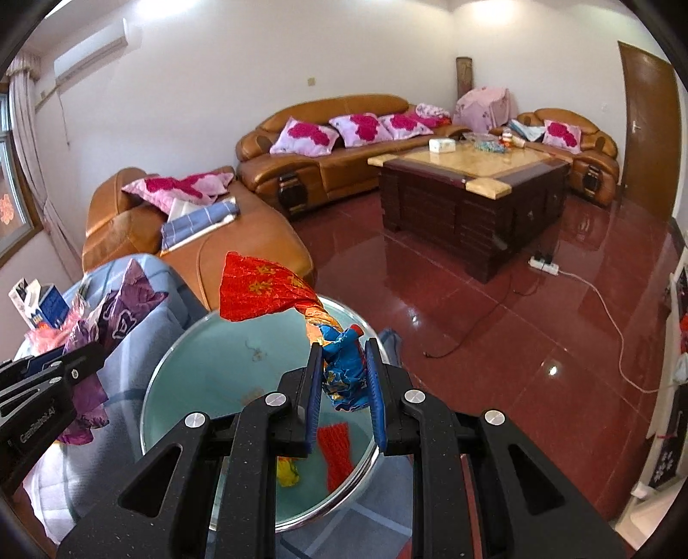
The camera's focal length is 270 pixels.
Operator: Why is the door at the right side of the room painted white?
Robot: It isn't white; it's brown.
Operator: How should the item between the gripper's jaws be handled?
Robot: Grip it gently but securely so the thin wrapper doesn't tear or slip out.
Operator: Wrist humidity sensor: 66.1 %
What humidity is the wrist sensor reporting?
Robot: 66.1 %
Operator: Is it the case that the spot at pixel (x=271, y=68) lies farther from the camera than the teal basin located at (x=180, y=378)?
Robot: yes
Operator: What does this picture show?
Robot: A black gripper holds a shiny red and blue wrapper over a round basin in a living room with brown sofas and a coffee table.
